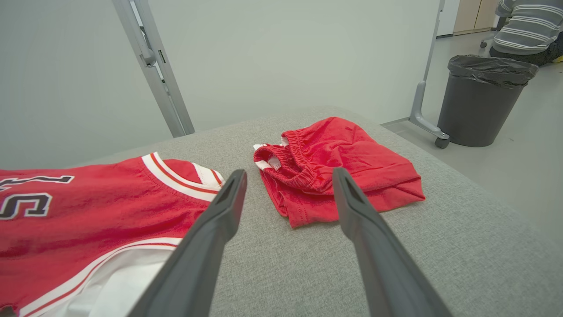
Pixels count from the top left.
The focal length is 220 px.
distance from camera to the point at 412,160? 31.0 cm
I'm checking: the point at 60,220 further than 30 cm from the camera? No
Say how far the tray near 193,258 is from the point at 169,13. This photo doesn't show any tray.
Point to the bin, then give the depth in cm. 484,101, 80.7 cm
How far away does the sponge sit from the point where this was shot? I don't see any sponge in this image.
